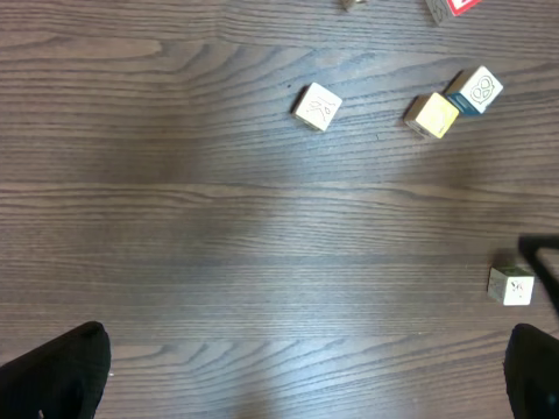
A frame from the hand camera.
Passing an item from the spot of the yellow wooden cube @ 431,116 to the spot of the pale cream wooden cube @ 319,104, which image direction does it move: left or right?
left
If the wrist camera were aimed at the pale cream wooden cube @ 319,104, which way should it pan to aim at the yellow wooden cube @ 431,116, right or left?
right
